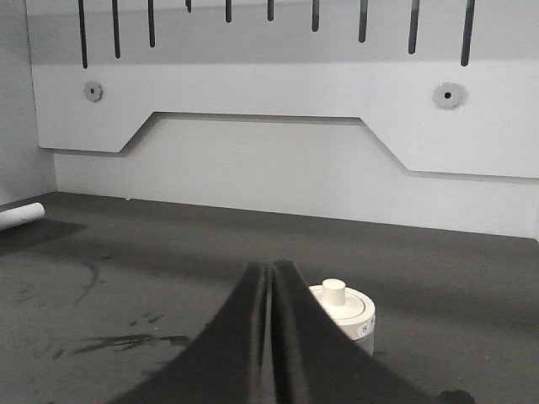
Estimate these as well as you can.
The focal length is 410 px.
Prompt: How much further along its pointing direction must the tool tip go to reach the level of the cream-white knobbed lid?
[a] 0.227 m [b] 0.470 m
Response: a

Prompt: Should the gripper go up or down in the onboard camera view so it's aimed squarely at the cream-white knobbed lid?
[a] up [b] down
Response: b

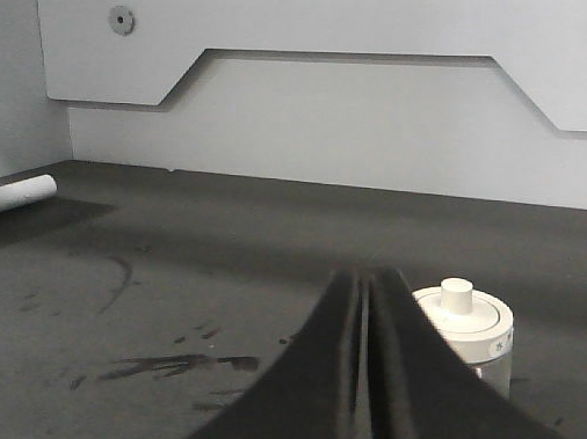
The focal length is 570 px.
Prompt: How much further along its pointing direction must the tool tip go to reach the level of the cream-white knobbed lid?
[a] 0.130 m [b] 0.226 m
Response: b

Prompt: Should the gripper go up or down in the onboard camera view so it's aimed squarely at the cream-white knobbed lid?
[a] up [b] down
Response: b

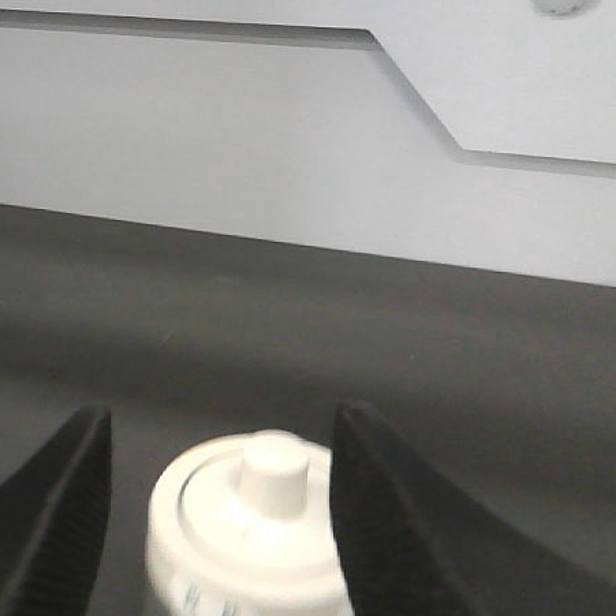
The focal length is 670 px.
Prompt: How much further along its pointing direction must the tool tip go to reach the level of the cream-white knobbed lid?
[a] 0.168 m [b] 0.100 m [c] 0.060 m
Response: c

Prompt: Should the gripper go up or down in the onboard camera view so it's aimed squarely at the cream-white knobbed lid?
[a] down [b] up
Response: a

